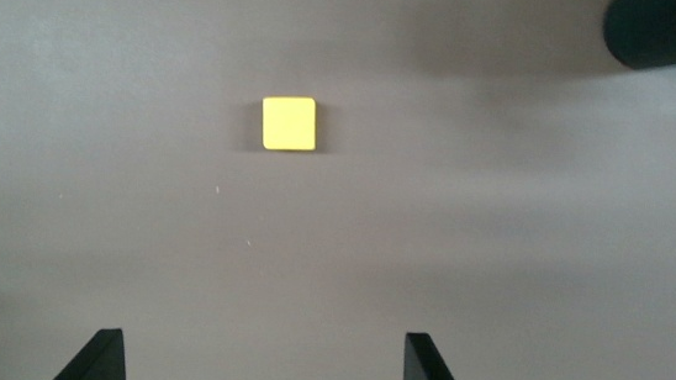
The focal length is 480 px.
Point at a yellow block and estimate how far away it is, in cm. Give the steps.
Position in the image: (288, 116)
Opposite edges: (263, 123), (315, 123)
Apparent span = 315 - 263 = 52 px
Real span ≈ 5.0 cm
Distance = focal length * real span / apparent span = 480 * 5.0 / 52 = 46.2 cm
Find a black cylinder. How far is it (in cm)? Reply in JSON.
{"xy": [649, 15], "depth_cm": 42.3}
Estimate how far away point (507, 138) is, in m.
0.514
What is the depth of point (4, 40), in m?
0.502
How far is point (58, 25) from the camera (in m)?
0.500
